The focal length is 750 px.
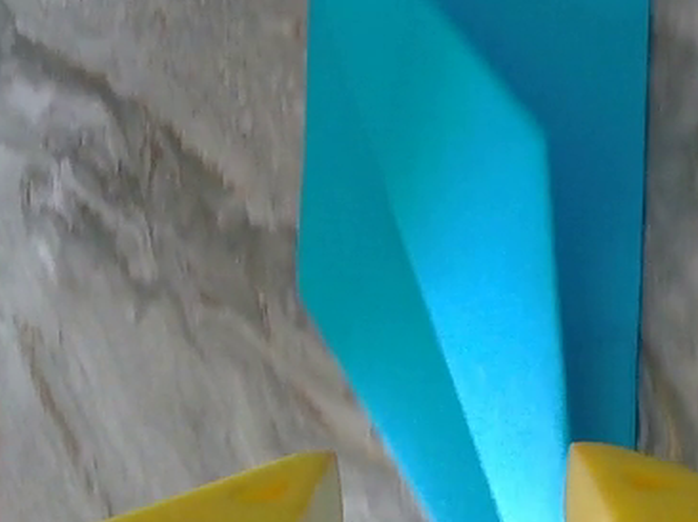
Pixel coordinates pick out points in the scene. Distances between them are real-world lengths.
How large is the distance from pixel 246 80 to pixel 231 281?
5.9 cm

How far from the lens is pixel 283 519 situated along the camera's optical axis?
0.249 ft

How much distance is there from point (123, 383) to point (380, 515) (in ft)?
0.399

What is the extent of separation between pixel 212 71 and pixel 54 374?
5.85 inches

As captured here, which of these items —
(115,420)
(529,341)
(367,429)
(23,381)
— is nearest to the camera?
(529,341)

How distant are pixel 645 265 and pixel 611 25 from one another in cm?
4.7

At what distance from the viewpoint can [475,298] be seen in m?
0.138

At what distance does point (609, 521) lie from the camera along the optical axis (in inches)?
2.80

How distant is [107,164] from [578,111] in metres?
0.187

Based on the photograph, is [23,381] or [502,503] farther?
[23,381]

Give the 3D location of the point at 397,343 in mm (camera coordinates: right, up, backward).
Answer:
(12, -20, -183)

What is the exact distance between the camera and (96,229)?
283 mm

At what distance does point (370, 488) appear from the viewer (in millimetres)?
195

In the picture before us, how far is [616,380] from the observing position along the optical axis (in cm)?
14.1

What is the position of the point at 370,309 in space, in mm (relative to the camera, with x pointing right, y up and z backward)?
(6, -12, -189)

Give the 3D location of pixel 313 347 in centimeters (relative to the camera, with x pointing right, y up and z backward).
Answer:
(-0.9, -2.3, -20.6)

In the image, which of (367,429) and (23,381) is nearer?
(367,429)

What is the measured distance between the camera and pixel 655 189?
13.6cm

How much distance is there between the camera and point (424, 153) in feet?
0.463

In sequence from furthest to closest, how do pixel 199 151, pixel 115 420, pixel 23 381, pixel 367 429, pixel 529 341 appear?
pixel 23 381, pixel 115 420, pixel 199 151, pixel 367 429, pixel 529 341

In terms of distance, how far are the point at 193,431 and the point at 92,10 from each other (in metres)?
0.155

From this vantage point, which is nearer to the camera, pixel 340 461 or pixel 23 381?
pixel 340 461

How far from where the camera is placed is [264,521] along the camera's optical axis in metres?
0.076
